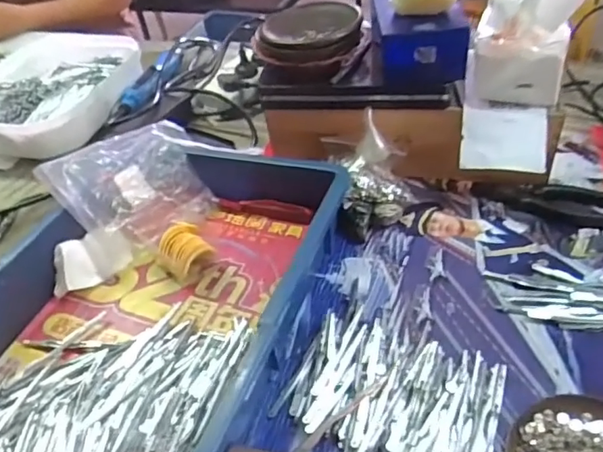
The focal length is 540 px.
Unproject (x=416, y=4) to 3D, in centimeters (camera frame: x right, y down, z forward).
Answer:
(12.1, -23.3, 55.6)

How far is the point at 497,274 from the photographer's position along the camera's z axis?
532 millimetres

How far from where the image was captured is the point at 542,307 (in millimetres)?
498

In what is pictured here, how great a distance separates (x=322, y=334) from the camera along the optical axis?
0.49 m

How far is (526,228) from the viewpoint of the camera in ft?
1.93

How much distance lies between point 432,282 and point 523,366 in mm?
119

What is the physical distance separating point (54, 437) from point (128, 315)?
0.14 meters

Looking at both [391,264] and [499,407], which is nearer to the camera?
[499,407]

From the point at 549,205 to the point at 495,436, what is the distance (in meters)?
0.30

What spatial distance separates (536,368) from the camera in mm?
458

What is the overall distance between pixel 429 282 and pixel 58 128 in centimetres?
55.1

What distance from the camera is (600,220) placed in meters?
0.58

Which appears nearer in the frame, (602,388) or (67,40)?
(602,388)

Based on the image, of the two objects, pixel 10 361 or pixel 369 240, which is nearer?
pixel 10 361

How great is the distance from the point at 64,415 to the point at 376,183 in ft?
1.23

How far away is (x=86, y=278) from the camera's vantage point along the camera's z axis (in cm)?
57.1

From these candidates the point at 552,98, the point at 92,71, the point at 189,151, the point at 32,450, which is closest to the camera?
the point at 32,450

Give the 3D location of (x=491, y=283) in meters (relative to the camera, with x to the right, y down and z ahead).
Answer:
(0.190, 0.058, 0.532)

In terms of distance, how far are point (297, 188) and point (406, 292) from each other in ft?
0.82

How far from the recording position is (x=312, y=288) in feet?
1.81

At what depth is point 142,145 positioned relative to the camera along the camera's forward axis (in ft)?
2.03

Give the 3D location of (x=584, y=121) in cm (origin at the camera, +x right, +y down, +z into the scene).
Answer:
(38.3, -14.2, 71.0)

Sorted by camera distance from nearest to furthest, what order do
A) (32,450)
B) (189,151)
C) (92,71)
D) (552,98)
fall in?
(32,450) < (552,98) < (189,151) < (92,71)
